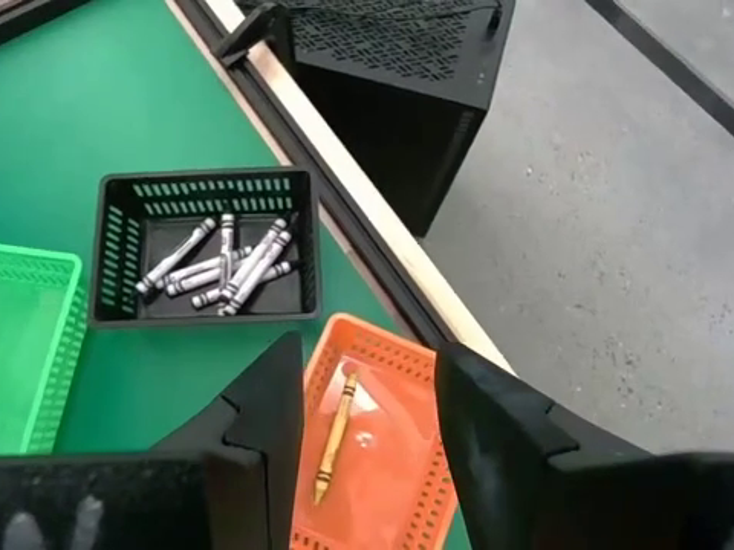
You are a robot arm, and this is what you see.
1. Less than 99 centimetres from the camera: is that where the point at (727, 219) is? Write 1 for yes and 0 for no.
0
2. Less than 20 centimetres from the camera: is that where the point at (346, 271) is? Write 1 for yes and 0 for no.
0
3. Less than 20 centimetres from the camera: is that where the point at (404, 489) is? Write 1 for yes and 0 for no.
0
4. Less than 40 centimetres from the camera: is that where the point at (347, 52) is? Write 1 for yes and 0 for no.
0
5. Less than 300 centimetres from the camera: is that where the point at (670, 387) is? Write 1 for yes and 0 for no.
1
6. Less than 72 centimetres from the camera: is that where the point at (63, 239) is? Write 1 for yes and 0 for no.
1
